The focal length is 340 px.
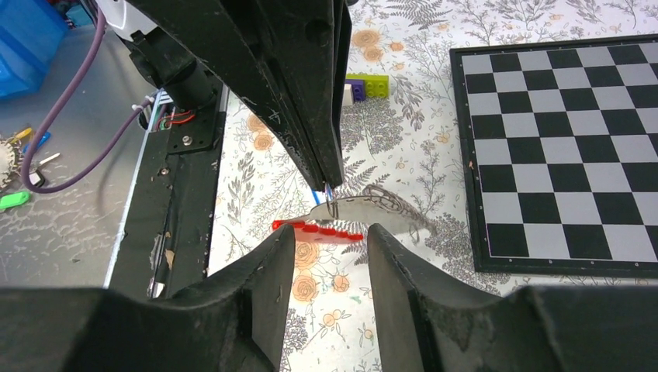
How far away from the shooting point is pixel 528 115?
396mm

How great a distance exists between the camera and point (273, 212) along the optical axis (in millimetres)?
412

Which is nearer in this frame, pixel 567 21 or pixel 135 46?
pixel 135 46

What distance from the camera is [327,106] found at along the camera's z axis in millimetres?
122

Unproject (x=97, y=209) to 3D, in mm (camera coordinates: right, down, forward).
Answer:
(-324, 27, 458)

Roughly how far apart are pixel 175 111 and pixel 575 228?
53.9 centimetres

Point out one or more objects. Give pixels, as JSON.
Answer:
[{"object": "keyring", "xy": [331, 208]}]

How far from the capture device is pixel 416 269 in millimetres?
92

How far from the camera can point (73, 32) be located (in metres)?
0.69

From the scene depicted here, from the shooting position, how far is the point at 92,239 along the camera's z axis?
0.43m

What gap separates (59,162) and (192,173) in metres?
0.24

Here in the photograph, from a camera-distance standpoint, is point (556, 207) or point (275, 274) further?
point (556, 207)

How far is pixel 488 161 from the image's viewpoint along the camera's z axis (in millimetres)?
376

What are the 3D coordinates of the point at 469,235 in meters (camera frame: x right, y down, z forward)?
(0.148, 0.050, 0.359)

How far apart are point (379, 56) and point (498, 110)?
0.20 meters

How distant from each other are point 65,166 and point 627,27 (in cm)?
84.5

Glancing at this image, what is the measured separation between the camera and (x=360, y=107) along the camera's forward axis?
47.1cm

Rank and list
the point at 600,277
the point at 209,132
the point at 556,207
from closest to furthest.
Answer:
the point at 600,277
the point at 556,207
the point at 209,132
